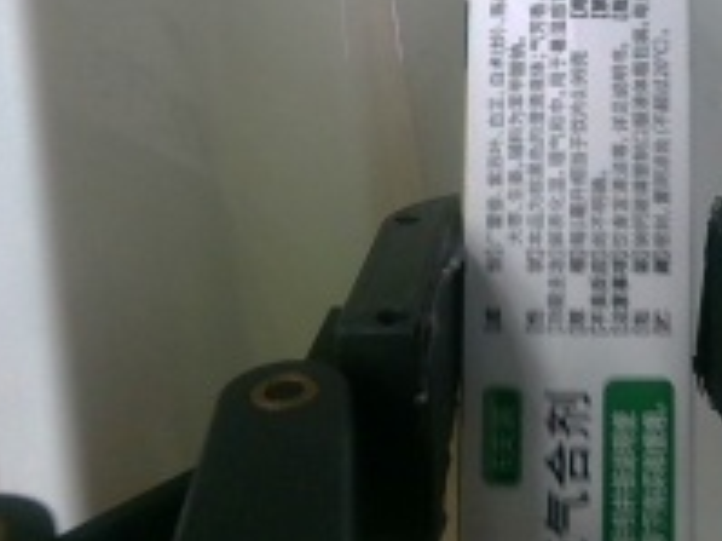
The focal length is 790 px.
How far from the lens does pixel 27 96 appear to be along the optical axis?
0.260 ft

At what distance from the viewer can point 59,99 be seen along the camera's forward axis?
0.272 feet

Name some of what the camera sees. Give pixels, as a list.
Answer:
- white bin (190,67)

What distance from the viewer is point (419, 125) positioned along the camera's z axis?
0.197 metres

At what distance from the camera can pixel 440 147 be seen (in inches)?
7.70

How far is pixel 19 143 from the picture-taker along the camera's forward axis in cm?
7.9
